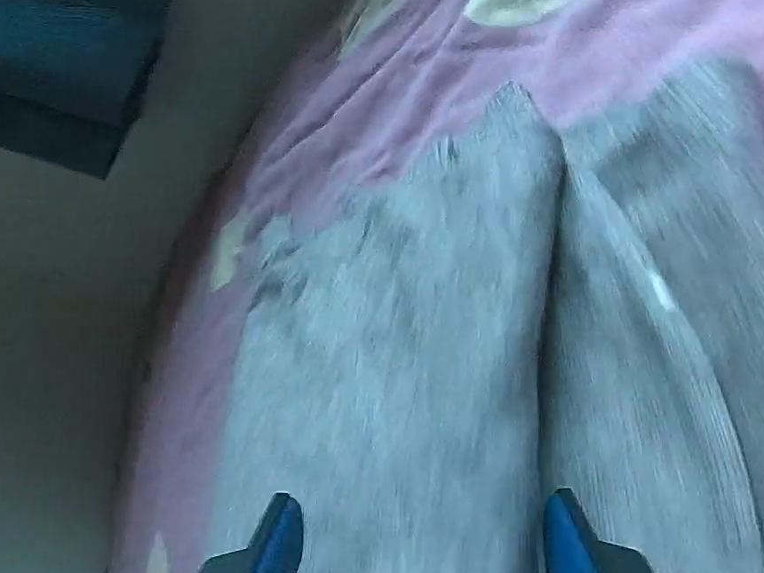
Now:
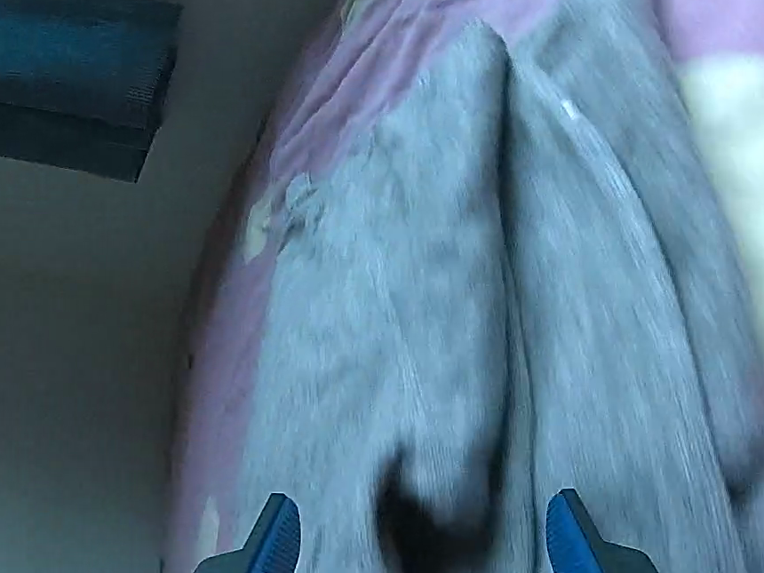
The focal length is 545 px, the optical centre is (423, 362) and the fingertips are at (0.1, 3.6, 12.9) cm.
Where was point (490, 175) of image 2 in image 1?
[531, 329]
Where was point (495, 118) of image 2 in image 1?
[544, 253]
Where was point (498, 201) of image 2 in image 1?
[537, 365]
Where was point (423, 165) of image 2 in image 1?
[441, 282]
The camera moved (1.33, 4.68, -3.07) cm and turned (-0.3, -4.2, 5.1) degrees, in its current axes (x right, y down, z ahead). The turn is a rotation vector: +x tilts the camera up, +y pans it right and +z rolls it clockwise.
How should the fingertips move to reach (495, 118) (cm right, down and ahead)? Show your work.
Match in image 1: (544, 253)
Lens distortion: too large to triangulate
Estimated depth ~ 16.7 cm
Right of the camera ~ 2.4 cm
Down from the camera ~ -8.1 cm
Offset = (right, down, depth) - fingertips = (2.4, -8.1, 16.7) - (0.1, 3.6, 12.9) = (2.3, -11.7, 3.8) cm
Between the fingers? no
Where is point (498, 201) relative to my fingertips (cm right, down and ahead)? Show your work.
Match in image 1: (537, 365)
Lens distortion: small
With the camera's turn undone = (537, 365) rotated by (0.3, 4.2, -5.1) degrees = (579, 350)
Parallax in y = 350 - 201 = 149 px
Pixels from centre = 350 - 362 = -12 px
Depth = (focal length * move down - pixels from centre * move ahead) / parallax = (545 * 4.68 - (-12) * (-3.07)) / 149 = (2550.6 - 36.84) / 149 = 2513.76 / 149 = 16.9 cm
Right of the camera ~ 2.4 cm
Down from the camera ~ -5.2 cm
Offset = (right, down, depth) - fingertips = (2.4, -5.2, 16.9) - (0.1, 3.6, 12.9) = (2.3, -8.8, 4.0) cm
Between the fingers? no
